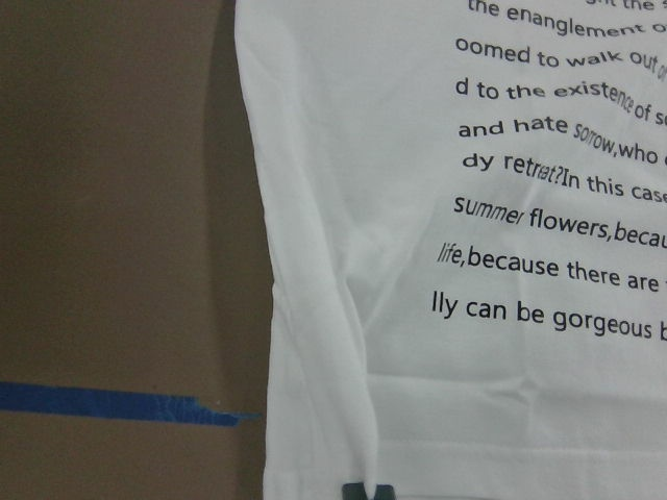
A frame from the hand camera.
The hem fabric at pixel (470, 365) — depth? Measure in m.

0.207

Depth to the spot at (491, 246), please. Measure in m.

0.217

what is distance of the spot at (79, 52) to the camera
Measure in m.

0.200

What's the distance from my viewpoint to the spot at (485, 244)? Measure in m.

0.216

Quick one: how much further out is the spot at (337, 70) than the spot at (277, 358)? Measure in m.

0.031

Is the spot at (189, 341) less than 0.08 m out from the lens?

no

What's the range from the camera to the spot at (597, 322)? Measure in m.

0.221

